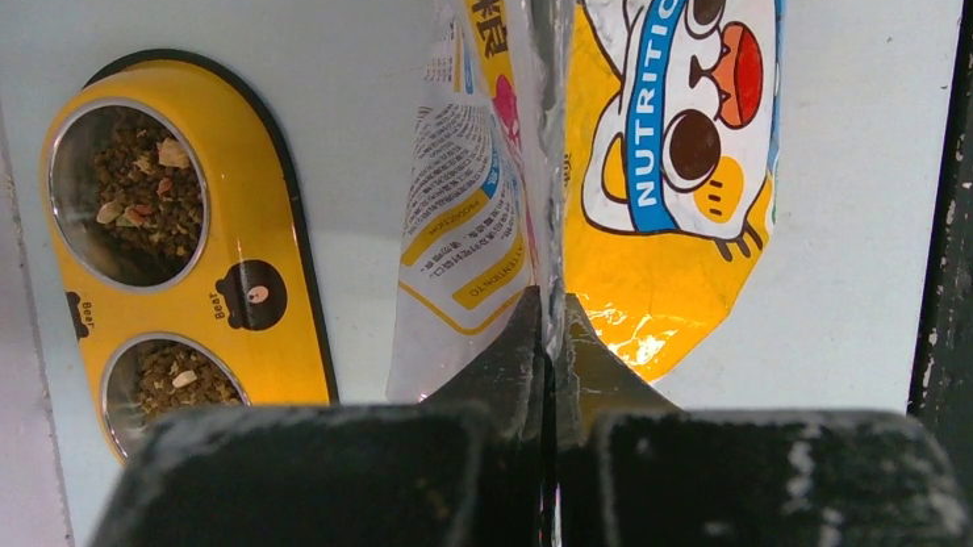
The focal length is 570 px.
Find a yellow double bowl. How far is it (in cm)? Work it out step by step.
Location: (234, 305)
Endpoints: (134, 55), (210, 358)
Size in pixels = sqrt((210 - 134)^2 + (358 - 55)^2) = 312 px
Physical size ≈ 23.8 cm
Depth = focal length * physical size / size in pixels = 570 * 23.8 / 312 = 43.5 cm
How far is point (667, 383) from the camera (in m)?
0.389
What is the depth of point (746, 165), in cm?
19.7
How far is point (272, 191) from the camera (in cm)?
40.9
